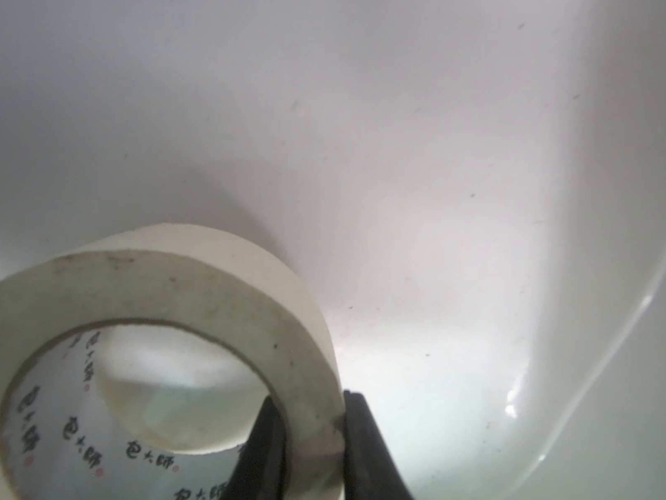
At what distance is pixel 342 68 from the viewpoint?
0.120 meters

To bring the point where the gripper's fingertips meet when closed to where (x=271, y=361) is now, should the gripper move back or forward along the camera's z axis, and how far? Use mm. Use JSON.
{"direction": "back", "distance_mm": 30}

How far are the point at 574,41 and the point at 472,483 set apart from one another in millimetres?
227

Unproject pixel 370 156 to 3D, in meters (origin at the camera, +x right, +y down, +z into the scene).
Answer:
(0.016, -0.039, 0.128)

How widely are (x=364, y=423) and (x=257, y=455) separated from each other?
29 millimetres

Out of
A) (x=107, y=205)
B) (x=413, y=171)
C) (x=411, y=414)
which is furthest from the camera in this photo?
(x=411, y=414)

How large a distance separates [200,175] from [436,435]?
17.8cm

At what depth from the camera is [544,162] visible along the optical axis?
0.488 ft

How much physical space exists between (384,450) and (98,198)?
5.13 inches

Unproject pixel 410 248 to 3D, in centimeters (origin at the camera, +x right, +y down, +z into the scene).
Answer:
(3.7, 0.0, 13.9)

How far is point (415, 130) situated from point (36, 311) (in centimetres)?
14.1

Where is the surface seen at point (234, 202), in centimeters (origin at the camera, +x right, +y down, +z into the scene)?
(-4.3, -1.9, 11.8)

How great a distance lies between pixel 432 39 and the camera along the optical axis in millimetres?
127

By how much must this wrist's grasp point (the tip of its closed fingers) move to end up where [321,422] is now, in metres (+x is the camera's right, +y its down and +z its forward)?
(0.004, -0.009, -0.024)

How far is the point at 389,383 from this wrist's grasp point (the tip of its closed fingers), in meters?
0.069

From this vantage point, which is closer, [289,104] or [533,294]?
[289,104]

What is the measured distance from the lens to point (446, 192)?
0.456 ft

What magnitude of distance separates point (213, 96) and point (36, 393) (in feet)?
0.354

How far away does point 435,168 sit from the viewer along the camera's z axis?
136mm

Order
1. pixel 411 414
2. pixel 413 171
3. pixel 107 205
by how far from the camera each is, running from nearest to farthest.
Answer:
pixel 107 205, pixel 413 171, pixel 411 414

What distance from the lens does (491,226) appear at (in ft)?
0.484

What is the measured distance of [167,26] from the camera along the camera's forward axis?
4.03 inches

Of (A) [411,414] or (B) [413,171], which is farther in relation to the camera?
(A) [411,414]

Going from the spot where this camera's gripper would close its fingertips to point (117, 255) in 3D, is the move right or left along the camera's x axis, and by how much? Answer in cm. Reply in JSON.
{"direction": "left", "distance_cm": 3.7}

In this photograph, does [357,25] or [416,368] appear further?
[416,368]

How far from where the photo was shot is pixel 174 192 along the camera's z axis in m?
0.112

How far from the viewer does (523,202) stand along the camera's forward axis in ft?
0.490
